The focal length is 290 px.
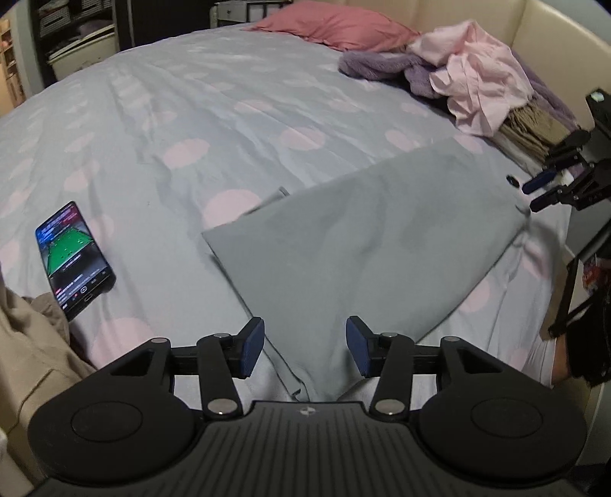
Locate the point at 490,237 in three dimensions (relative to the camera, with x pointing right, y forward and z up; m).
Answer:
(0.237, 0.317, 0.025)

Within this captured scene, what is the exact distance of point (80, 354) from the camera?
0.627 feet

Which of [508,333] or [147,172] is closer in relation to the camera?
[508,333]

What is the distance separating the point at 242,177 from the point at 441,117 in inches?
19.60

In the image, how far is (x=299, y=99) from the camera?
1.696 feet

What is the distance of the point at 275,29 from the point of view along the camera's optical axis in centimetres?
102.7

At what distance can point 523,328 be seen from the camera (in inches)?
10.17

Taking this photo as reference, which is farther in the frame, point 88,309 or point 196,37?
point 196,37

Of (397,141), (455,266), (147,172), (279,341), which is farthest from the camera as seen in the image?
(397,141)

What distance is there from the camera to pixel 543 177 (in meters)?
0.273

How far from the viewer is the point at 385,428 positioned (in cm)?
5.3

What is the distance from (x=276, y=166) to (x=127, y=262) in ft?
0.731

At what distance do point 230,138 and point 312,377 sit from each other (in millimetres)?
360

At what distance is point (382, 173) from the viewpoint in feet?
1.163

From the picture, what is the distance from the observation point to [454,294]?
10.36 inches

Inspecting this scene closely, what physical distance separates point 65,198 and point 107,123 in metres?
0.240

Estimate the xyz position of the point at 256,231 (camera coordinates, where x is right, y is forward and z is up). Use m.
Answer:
(-0.048, 0.264, 0.024)
